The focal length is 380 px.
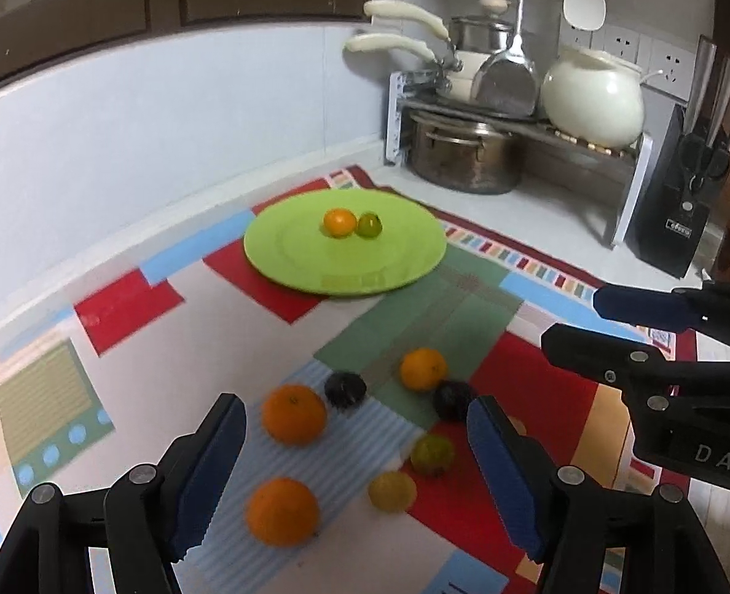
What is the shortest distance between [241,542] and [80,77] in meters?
0.394

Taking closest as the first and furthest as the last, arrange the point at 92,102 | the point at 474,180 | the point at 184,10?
the point at 92,102, the point at 184,10, the point at 474,180

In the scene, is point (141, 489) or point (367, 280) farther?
point (367, 280)

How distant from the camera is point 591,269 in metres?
0.408

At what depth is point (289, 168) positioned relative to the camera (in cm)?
48.6

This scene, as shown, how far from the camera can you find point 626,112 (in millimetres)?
349

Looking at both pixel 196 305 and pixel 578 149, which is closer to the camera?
pixel 196 305

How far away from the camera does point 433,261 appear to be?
370mm

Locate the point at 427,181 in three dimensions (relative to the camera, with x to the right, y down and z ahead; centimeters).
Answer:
(10.1, -18.5, 58.4)

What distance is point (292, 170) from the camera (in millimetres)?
486

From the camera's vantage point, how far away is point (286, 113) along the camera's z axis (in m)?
0.444

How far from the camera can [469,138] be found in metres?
0.490

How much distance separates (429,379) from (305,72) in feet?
1.359

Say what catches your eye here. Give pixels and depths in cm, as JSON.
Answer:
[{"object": "white jar", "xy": [593, 96], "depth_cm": 35.7}, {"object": "green plate", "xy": [300, 265], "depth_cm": 37.6}, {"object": "green fruit", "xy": [368, 224], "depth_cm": 41.4}, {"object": "knife block", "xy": [675, 216], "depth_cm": 37.7}]

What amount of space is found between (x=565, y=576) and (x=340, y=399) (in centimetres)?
20.8

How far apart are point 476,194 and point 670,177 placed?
301 millimetres

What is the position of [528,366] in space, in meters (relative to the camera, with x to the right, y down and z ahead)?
(0.135, 0.057, 0.288)

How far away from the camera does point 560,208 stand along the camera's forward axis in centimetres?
54.4
